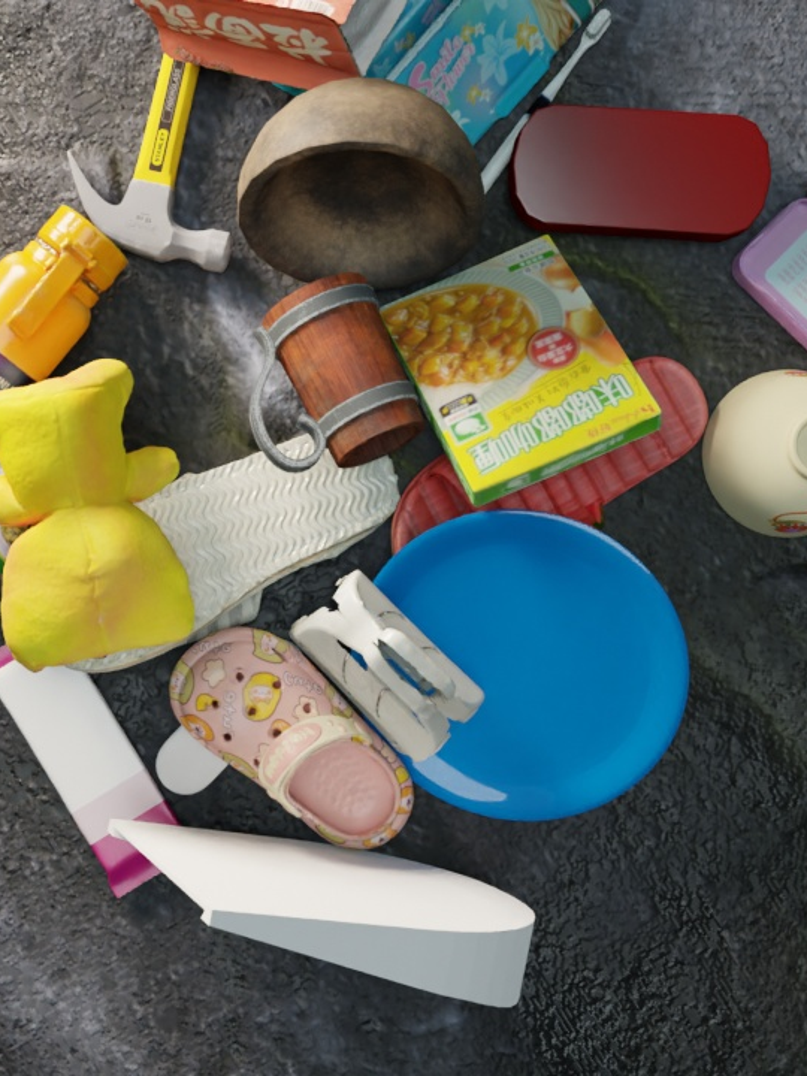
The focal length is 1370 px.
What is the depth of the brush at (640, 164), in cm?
95.1
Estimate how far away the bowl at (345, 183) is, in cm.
91.0
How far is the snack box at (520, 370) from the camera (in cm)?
92.6
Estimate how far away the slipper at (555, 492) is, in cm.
94.5
